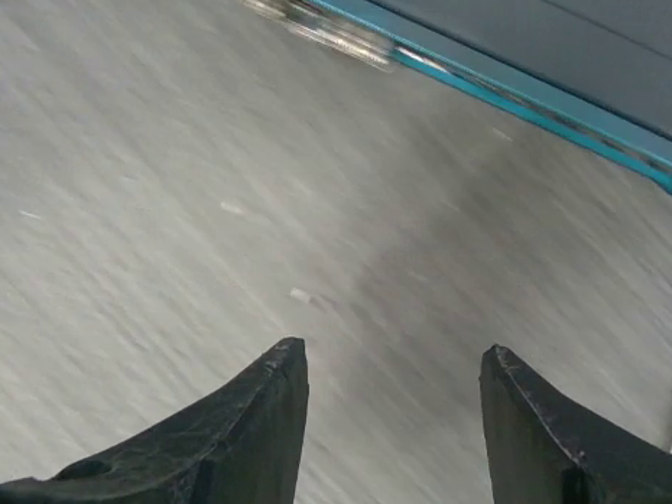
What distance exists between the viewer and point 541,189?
0.182m

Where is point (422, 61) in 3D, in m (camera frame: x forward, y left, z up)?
(0.182, -0.026, 0.055)

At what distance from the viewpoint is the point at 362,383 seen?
19.6cm

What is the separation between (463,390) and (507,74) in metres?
0.097

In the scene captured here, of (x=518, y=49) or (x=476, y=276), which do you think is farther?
(x=476, y=276)

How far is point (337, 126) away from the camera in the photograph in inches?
7.57

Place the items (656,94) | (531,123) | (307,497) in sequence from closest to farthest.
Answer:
1. (656,94)
2. (531,123)
3. (307,497)

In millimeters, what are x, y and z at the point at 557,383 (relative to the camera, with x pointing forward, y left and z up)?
(185, -69, -41)

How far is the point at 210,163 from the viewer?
200mm

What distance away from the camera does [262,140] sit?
0.646 ft

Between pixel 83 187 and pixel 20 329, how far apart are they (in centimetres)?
5.2

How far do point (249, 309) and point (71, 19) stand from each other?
10.5cm

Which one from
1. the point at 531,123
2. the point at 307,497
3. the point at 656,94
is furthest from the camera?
the point at 307,497

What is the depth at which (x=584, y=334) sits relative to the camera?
18.2cm

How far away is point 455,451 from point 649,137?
110 mm

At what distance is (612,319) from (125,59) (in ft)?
0.556

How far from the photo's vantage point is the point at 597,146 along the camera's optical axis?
0.175 metres

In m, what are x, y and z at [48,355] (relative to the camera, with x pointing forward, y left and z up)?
(0.214, 0.093, -0.035)

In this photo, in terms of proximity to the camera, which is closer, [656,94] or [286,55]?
[656,94]

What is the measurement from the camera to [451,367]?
0.191 meters

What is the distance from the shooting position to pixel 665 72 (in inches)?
5.31

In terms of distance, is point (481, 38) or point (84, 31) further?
point (84, 31)

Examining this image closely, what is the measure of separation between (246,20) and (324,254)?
2.92 inches
